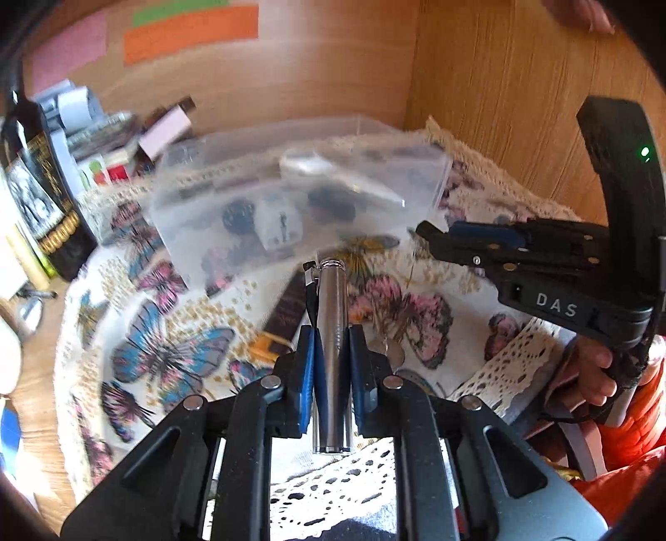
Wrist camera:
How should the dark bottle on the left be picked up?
Grip it firmly around its body and keep it upright so it doesn't tip or slip.

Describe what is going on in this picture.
A black gripper holds a shiny silver cylinder above a table covered with a butterfly-print cloth edged in lace. A clear plastic container sits on the cloth, with a dark bottle and assorted clutter to the left. On the right, a hand beside an orange sleeve is at another black gripper device.

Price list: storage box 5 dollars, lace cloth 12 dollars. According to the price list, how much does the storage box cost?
5 dollars

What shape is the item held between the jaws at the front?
It is a long, slim cylinder.

Guess how far the silver metal pen-like tube at pixel [331, 316] is from the lens. Give it in m. Roughly is fine. Reply in plain English.
In this image, the depth of the silver metal pen-like tube at pixel [331, 316] is roughly 0.12 m.

Can you tell if pixel [192, 390] is more than 0.2 m away from the camera?
no

